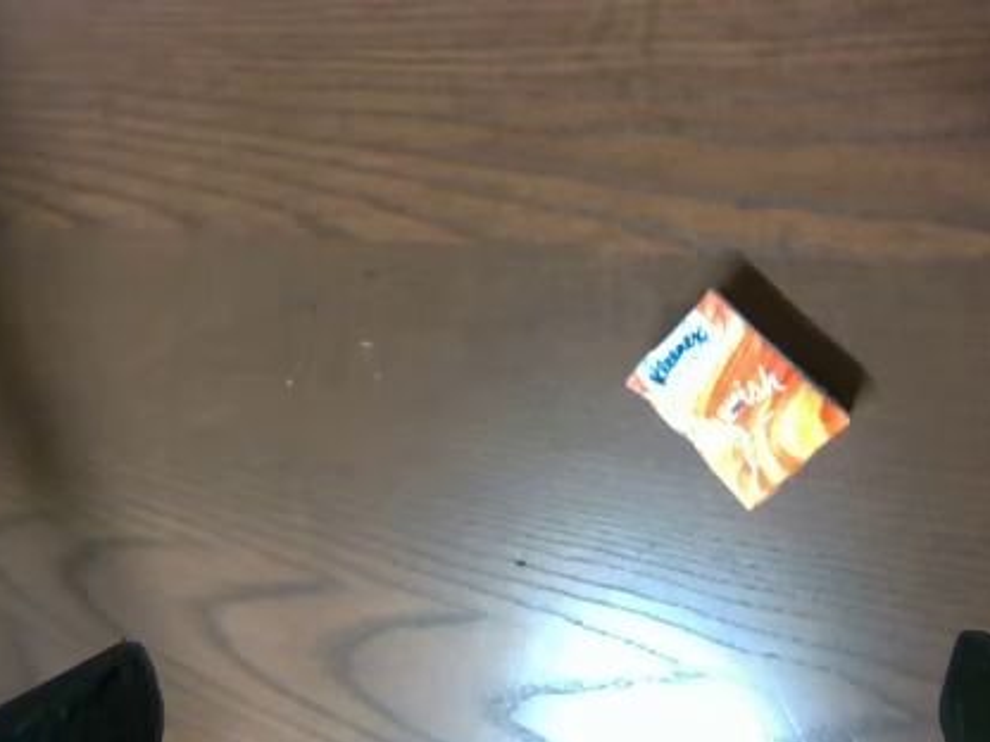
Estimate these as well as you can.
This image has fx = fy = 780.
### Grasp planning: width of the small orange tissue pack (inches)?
1.9 in.

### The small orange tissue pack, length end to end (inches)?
2.8 in.

